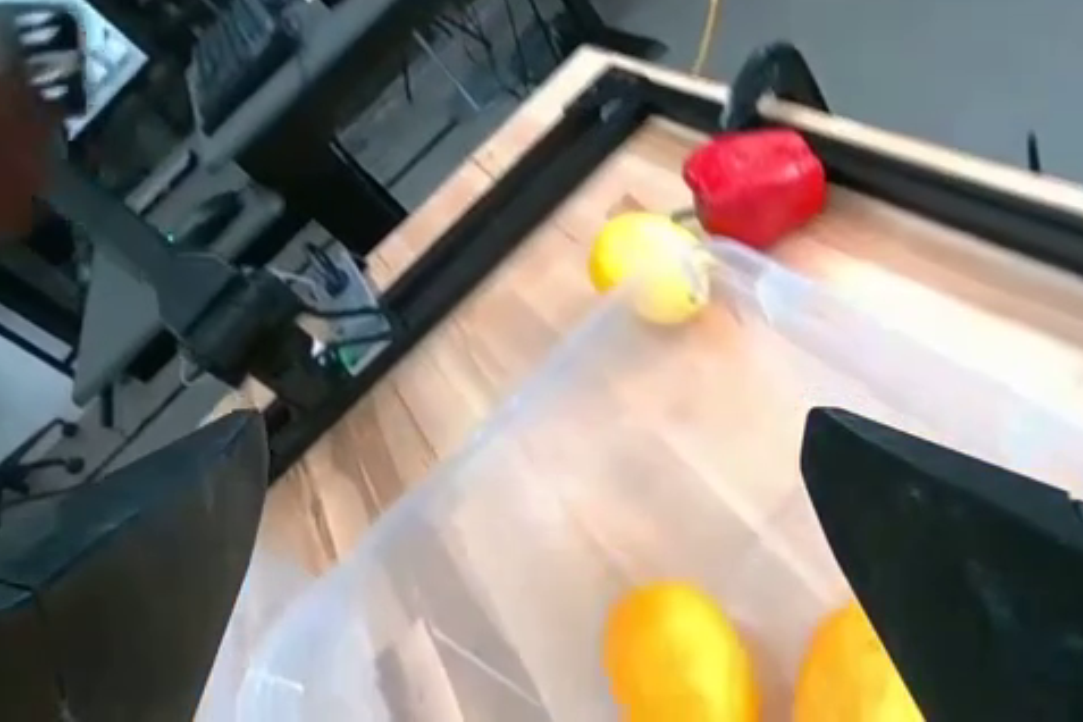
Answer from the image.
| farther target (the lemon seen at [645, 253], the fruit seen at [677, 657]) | the lemon |
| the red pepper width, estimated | 7 centimeters |
